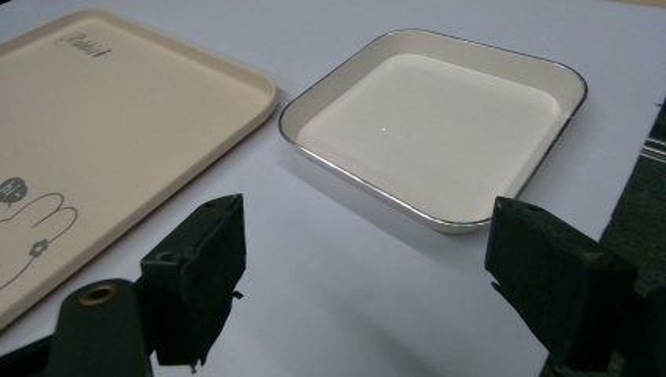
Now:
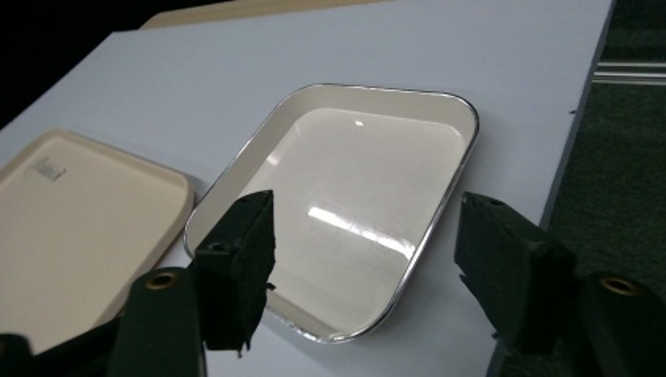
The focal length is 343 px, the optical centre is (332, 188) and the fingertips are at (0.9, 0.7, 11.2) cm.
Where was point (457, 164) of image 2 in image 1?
[548, 132]
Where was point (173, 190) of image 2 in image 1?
[252, 90]
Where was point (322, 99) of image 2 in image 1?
[419, 45]
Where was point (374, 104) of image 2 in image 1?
[473, 61]
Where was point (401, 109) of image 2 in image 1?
[501, 70]
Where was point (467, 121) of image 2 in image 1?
[572, 93]
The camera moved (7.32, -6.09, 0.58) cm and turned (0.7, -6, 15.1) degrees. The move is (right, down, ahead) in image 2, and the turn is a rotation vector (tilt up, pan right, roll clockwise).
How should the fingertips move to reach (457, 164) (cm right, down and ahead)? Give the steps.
Same point in image 1: (548, 132)
Lens distortion: small
With the camera's turn undone = (548, 132) rotated by (-0.7, 6, -15.1) degrees = (577, 69)
Disparity in x = 577 - 457 = 120 px
Pixels from centre = 577 - 332 = 245 px
Depth = (focal length × move right - pixels from centre × move ahead) / disparity = (343 × 7.32 - 245 × 0.58) / 120 = (2510.76 - 142.1) / 120 = 2368.66 / 120 = 19.7 cm
Right of the camera = (x - centre x) × depth / focal length = (457 - 332) × 19.7 / 343 = 7.2 cm
Down from the camera = (y - centre y) × depth / focal length = (164 - 188) × 19.7 / 343 = -1.4 cm
Offset = (right, down, depth) - fingertips = (7.2, -1.4, 19.7) - (0.9, 0.7, 11.2) = (6.3, -2.1, 8.5) cm
Between the fingers? no
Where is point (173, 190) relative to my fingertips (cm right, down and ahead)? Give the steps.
Same point in image 1: (252, 90)
Lens distortion: small
With the camera's turn undone = (252, 90) rotated by (-0.7, 6, -15.1) degrees = (267, 116)
Disparity in x = 267 - 173 = 94 px
Pixels from centre = 267 - 332 = -65 px
Depth = (focal length × move right - pixels from centre × move ahead) / disparity = (343 × 7.32 - (-65) × 0.58) / 94 = (2510.76 - (-37.7)) / 94 = 2548.46 / 94 = 27.1 cm
Right of the camera = (x - centre x) × depth / focal length = (173 - 332) × 27.1 / 343 = -12.6 cm
Down from the camera = (y - centre y) × depth / focal length = (190 - 188) × 27.1 / 343 = 0.2 cm
Offset = (right, down, depth) - fingertips = (-12.6, 0.2, 27.1) - (0.9, 0.7, 11.2) = (-13.5, -0.5, 15.9) cm
Between the fingers? no
